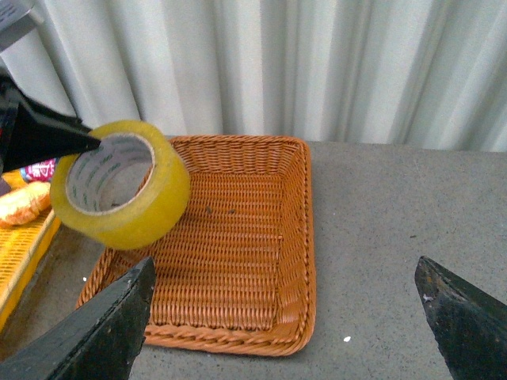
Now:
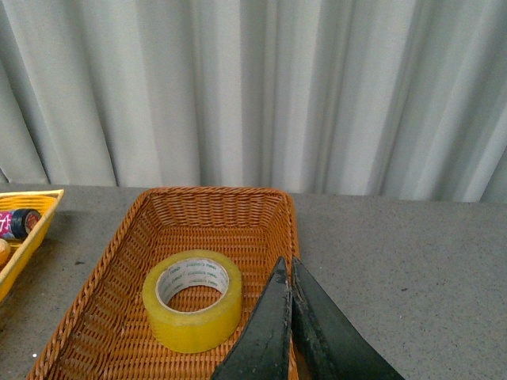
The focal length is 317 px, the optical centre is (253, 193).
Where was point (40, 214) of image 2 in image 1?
hidden
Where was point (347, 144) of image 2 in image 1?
[370, 91]
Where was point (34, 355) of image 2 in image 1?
[84, 278]
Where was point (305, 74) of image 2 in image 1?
[328, 15]
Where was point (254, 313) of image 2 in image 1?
on the gripper
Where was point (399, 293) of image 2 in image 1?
[407, 239]
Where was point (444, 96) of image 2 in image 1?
[481, 36]
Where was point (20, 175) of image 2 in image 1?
hidden
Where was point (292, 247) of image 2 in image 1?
[305, 194]
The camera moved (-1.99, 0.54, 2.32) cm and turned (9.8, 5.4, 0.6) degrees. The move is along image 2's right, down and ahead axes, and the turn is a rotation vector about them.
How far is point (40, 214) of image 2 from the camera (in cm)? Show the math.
Match in image 1: hidden, so can't triangulate
Depth by eye ≈ 51.0 cm
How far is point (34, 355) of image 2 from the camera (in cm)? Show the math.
Match in image 1: (84, 278)
Lens distortion: small
Corrected for the turn = (84, 278) rotated by (-9.8, -5.4, -0.6) degrees = (31, 349)
Parallax in y = 349 - 355 = -6 px, too small to triangulate
Depth by eye ≈ 34.8 cm
